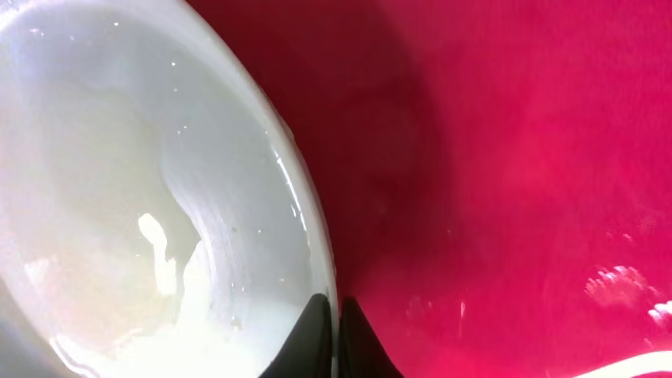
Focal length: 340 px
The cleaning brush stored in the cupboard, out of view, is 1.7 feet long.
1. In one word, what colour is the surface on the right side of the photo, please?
Red
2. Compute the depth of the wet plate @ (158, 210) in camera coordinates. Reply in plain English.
10.9 cm or so.
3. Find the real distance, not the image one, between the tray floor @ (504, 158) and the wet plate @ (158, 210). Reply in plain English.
It's about 10.1 cm.
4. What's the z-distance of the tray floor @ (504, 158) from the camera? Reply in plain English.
7.8 cm.
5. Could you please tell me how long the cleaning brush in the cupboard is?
The cleaning brush is 1.7 feet long.
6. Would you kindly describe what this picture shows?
A close-up shows a shiny white plate-like item with droplets on it over a glossy red surface, with dark gripper tips at the bottom edge.
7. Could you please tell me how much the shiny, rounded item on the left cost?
Can't tell from the photo
